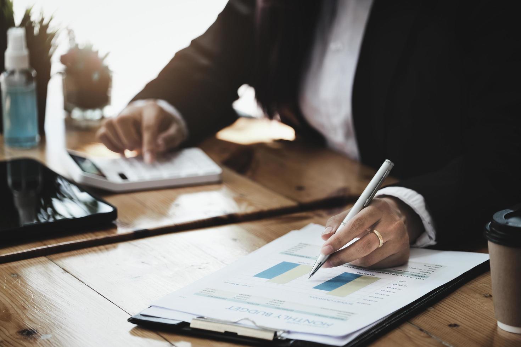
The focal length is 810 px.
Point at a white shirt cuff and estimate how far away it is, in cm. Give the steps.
Location: (168, 111)
Endpoints: (136, 100), (187, 127)
Size in pixels = √((187 - 136)² + (127 - 100)²) = 58 px
Physical size ≈ 8.2 cm
Depth = focal length · physical size / size in pixels = 810 · 8.2 / 58 = 114.5 cm
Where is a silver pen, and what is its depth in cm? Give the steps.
Location: (360, 204)
Endpoints: (308, 278), (391, 161)
Size in pixels = √((391 - 308)² + (278 - 161)²) = 143 px
Physical size ≈ 13.7 cm
Depth = focal length · physical size / size in pixels = 810 · 13.7 / 143 = 77.6 cm
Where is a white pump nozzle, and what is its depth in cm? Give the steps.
Location: (16, 49)
Endpoints: (16, 27), (16, 69)
Size in pixels = 69 - 27 = 42 px
Physical size ≈ 5.6 cm
Depth = focal length · physical size / size in pixels = 810 · 5.6 / 42 = 108.0 cm
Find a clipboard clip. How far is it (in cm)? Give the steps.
Location: (236, 328)
Endpoints: (191, 322), (285, 331)
Size in pixels = √((285 - 191)² + (331 - 322)²) = 94 px
Physical size ≈ 7.8 cm
Depth = focal length · physical size / size in pixels = 810 · 7.8 / 94 = 67.2 cm
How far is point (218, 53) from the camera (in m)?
1.239
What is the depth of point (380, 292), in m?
0.720
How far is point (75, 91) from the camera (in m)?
1.249
